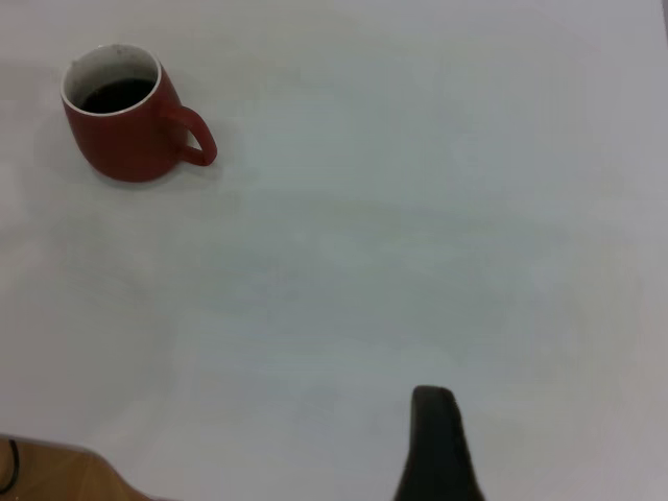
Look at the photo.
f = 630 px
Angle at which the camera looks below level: 60 deg
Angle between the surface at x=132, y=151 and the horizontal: 89 deg
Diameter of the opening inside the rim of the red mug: 8 cm
